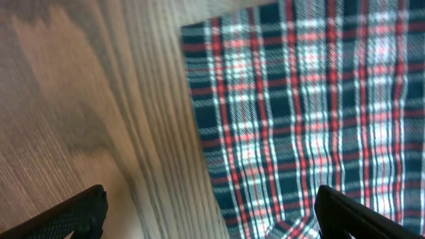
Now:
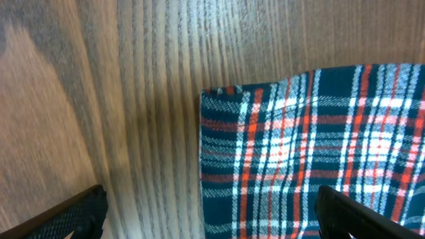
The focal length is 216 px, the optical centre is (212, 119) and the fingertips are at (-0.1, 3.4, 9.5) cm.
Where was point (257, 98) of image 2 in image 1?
[214, 23]
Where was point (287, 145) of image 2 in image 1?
[245, 60]
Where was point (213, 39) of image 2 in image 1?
out of view
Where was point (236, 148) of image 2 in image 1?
[208, 63]
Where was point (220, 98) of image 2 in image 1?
[191, 27]
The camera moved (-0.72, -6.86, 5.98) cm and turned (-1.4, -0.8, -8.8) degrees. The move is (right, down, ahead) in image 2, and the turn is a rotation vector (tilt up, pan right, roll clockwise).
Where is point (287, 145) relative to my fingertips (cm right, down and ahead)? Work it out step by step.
In image 1: (245, 60)
Lens distortion: small
Without the rotation = (245, 60) rotated by (1.4, 0.8, 8.8) degrees = (257, 60)
Shift in y = 60 - 145 = -85 px
Pixels from centre = 60 - 119 = -59 px
Depth = (focal length * move down - pixels from centre * move ahead) / shift = (216 * (-6.86) - (-59) * 5.98) / (-85) = (-1481.76 - (-352.82)) / (-85) = -1128.94 / (-85) = 13.3 cm
Right of the camera = (x - centre x) * depth / focal length = (287 - 212) * 13.3 / 216 = 4.6 cm
Down from the camera = (y - centre y) * depth / focal length = (145 - 119) * 13.3 / 216 = 1.6 cm
Offset = (right, down, depth) - fingertips = (4.6, 1.6, 13.3) - (-0.1, 3.4, 9.5) = (4.7, -1.8, 3.8) cm
If I closed now, would that point be between the fingertips? no
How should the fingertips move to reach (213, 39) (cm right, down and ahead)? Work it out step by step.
In image 1: out of view, so can't triangulate
Depth by eye ~ 12.3 cm
Right of the camera = (x - centre x) * depth / focal length = (213 - 212) * 12.3 / 216 = 0.1 cm
Down from the camera = (y - centre y) * depth / focal length = (39 - 119) * 12.3 / 216 = -4.6 cm
Offset = (right, down, depth) - fingertips = (0.1, -4.6, 12.3) - (-0.1, 3.4, 9.5) = (0.2, -8.0, 2.8) cm
If I closed now, would that point be between the fingertips? no
